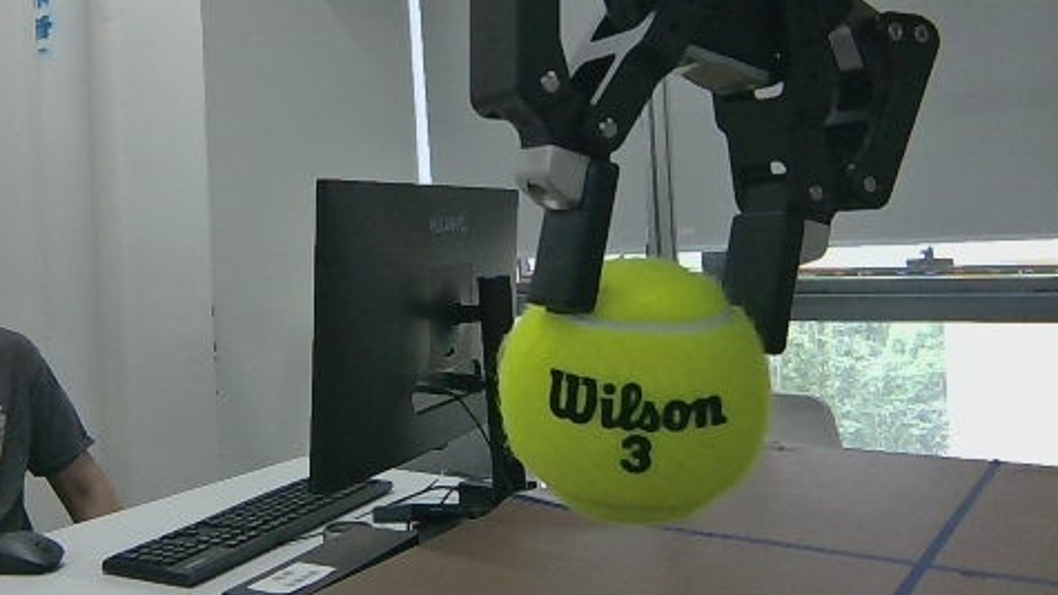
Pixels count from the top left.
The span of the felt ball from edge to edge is 7 centimeters.
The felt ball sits 24 centimeters from the camera.
